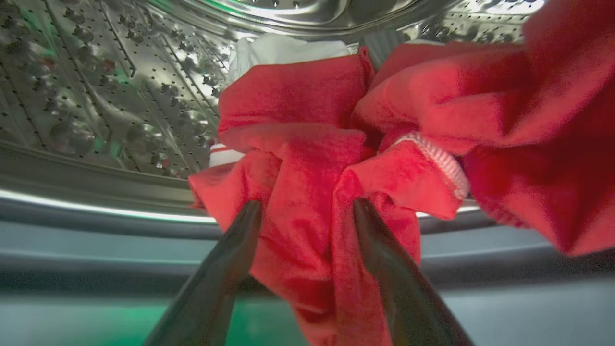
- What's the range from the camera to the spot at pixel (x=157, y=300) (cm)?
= 11.3
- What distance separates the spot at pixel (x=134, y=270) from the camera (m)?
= 0.114
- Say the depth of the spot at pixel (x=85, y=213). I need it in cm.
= 11.2
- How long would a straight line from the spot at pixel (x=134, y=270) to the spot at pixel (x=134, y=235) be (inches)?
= 0.7
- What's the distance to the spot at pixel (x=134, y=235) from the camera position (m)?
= 0.121
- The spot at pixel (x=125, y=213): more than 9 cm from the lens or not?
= Yep
